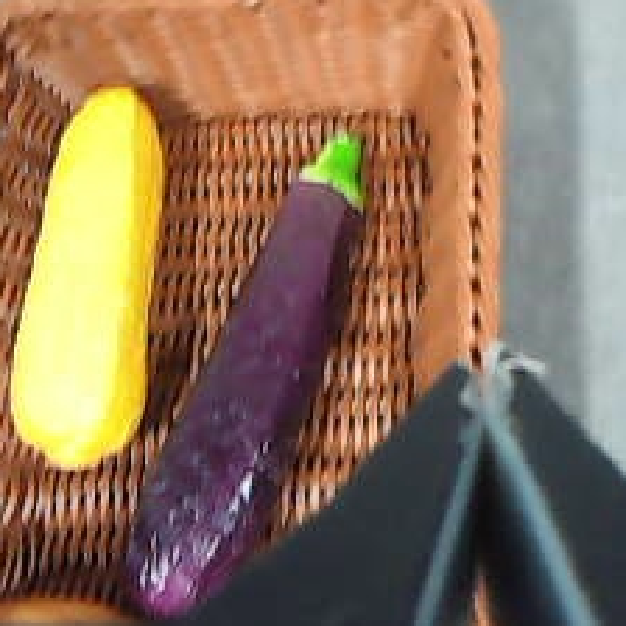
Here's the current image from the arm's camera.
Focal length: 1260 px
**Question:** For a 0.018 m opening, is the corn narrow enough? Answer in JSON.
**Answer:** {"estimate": false}

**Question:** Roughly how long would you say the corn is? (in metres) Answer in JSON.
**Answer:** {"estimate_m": 0.131}

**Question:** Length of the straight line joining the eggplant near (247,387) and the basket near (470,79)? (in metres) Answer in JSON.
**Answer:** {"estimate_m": 0.121}

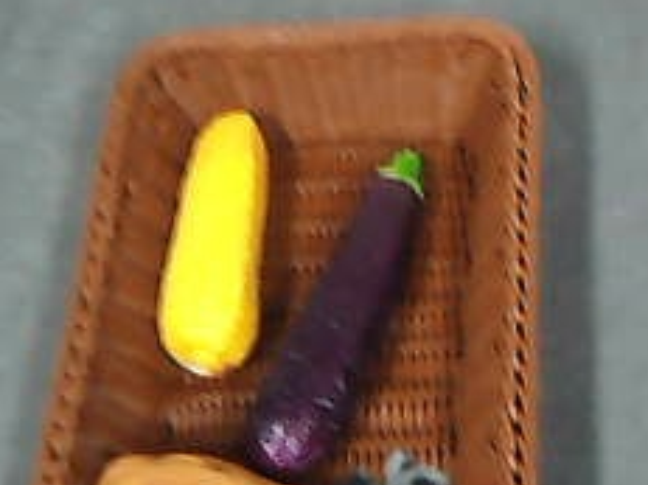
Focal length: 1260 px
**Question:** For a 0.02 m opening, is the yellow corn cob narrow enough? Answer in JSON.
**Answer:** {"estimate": false}

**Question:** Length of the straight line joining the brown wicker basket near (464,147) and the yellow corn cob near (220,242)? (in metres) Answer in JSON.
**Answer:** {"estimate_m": 0.130}

